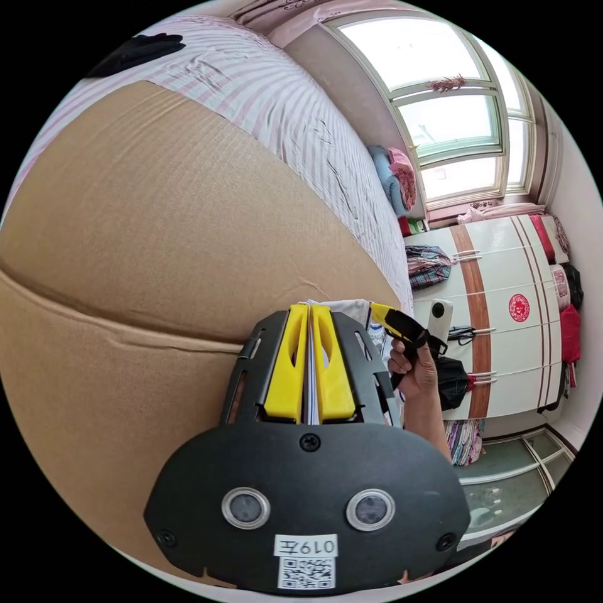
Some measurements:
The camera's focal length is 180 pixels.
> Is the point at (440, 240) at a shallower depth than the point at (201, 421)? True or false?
false
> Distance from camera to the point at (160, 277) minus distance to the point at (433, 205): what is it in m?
around -2.377 m
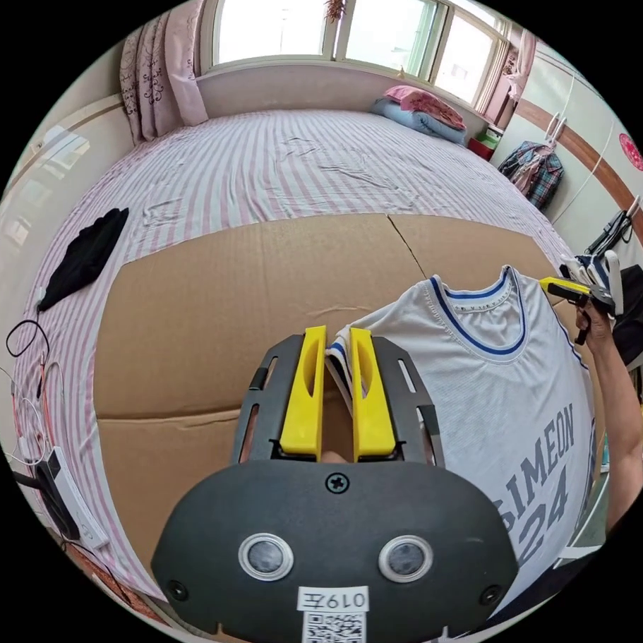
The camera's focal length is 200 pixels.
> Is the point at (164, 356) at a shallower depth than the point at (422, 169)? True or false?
true
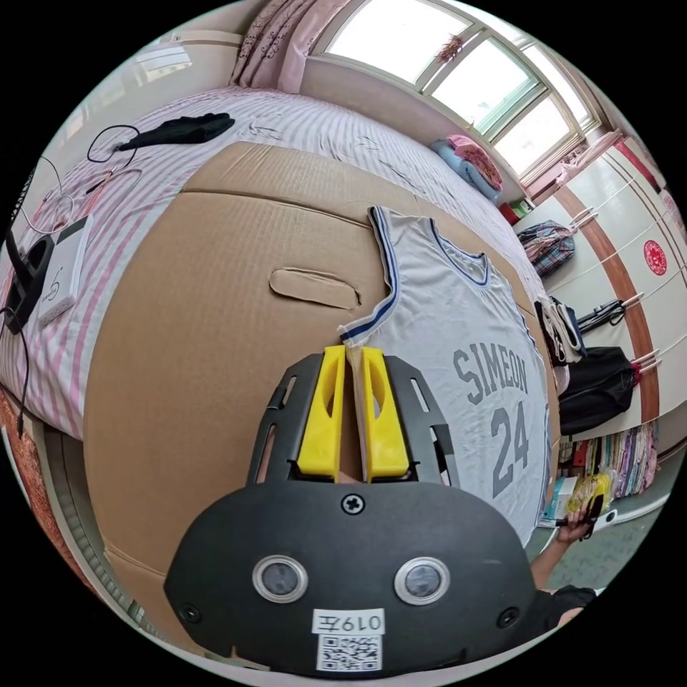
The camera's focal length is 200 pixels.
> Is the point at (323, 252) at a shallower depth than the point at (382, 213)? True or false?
true
